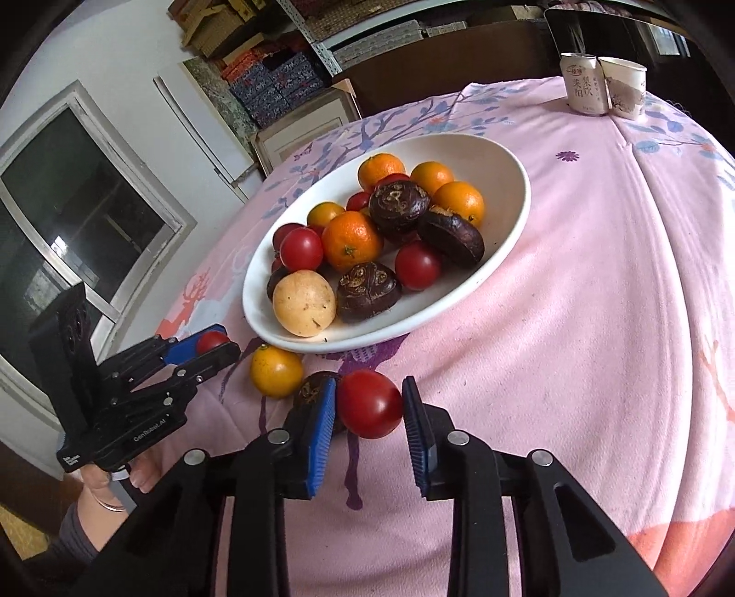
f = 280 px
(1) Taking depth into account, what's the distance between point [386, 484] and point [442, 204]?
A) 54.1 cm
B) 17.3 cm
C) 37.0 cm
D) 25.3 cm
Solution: B
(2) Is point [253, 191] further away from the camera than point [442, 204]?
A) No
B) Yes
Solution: B
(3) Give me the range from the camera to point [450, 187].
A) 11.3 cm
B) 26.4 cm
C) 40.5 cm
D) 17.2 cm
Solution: D
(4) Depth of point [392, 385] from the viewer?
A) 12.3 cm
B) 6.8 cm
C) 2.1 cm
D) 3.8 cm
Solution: A
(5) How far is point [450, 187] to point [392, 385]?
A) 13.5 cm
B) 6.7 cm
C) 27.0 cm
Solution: A
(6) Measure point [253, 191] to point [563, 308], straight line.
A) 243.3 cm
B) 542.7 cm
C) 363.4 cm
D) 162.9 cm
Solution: D
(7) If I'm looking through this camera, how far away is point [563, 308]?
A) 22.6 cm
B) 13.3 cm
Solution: B
